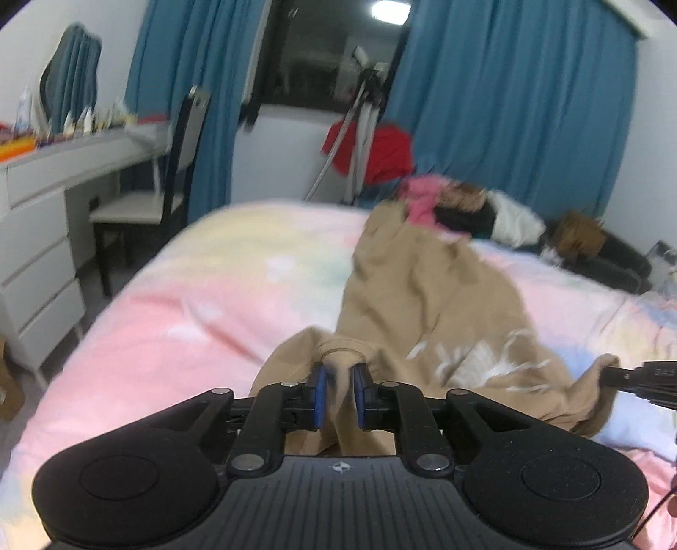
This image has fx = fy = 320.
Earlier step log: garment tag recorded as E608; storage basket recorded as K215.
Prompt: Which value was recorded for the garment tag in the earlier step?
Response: E608

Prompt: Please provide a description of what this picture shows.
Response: A black robotic gripper is positioned at a tan garment lying on a bed, with a desk, a chair and blue curtains in the background.

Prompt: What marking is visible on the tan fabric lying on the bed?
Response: The tan fabric bears a white printed design.

Prompt: Of the two, point [221, 253] and point [373, 418], which one is farther back? Return JSON.
Response: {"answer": "point [221, 253]"}

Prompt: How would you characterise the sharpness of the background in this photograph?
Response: Slightly soft and blurred

Prompt: Okay, the point seen at [376, 148] versus the pastel bedspread seen at [203, 304]: which one's closer to the camera? Return JSON.
Response: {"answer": "pastel bedspread"}

Prompt: Estimate how far from the lens point [333, 278] is. [cm] Return JSON.
Response: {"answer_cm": 42.3}

